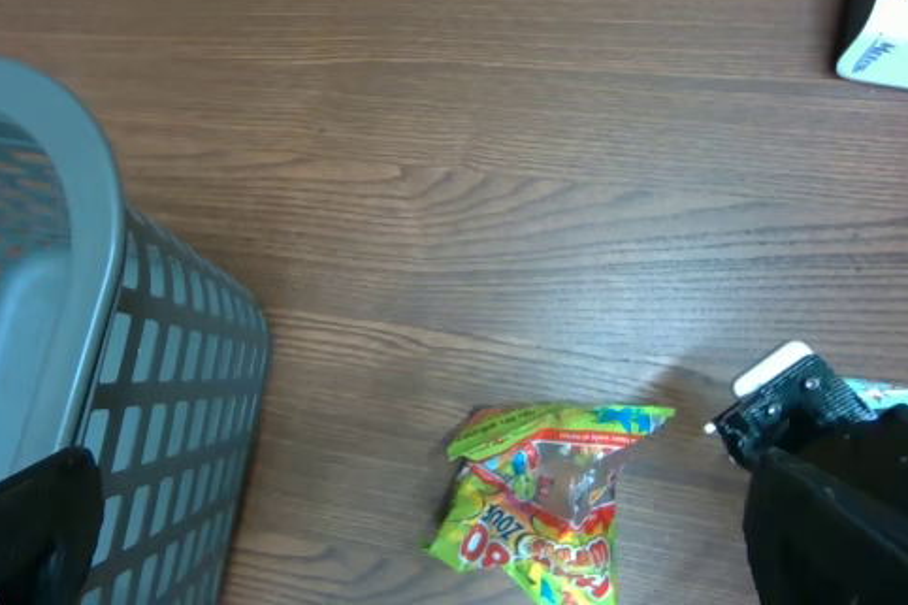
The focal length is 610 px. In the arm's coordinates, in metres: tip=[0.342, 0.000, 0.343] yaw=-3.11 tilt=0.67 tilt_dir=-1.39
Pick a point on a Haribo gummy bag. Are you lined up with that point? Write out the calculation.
Haribo gummy bag: at (552, 504)
Where the gripper would land, going straight down: (473, 416)
Error right in the picture ≈ 0.049 m
Error up in the picture ≈ -0.053 m
Picture right, in the arm's axes = (cos(yaw), sin(yaw)) = (cos(-3.11), sin(-3.11)) = (-1.000, -0.032)
Picture up, in the arm's axes = (-sin(yaw), cos(yaw)) = (0.032, -1.000)
Move = error right × picture right + error up × picture up = 0.049 × (-1.000, -0.032) + (-0.053) × (0.032, -1.000) = (-0.051, 0.051) m
Target = tip + move = (0.342, 0.000) + (-0.051, 0.051) = (0.291, 0.051) m
Length of the move = √((-0.051)² + 0.051²) = 0.072 m
Lined up (within 0.02 m)? 0.072 ≥ 0.02, so no
